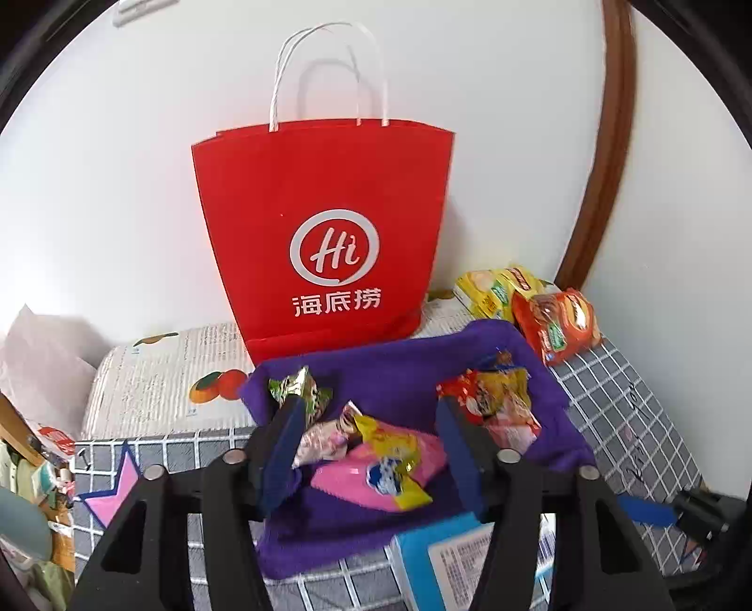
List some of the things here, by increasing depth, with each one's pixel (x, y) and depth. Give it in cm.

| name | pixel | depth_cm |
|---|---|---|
| pink yellow snack bag | [389, 471] | 20.1 |
| red paper bag | [323, 234] | 24.6 |
| green snack package | [316, 400] | 26.8 |
| red snack package | [463, 387] | 29.3 |
| purple cloth | [395, 383] | 33.3 |
| red snack package | [557, 326] | 35.7 |
| yellow chip bag | [485, 293] | 41.1 |

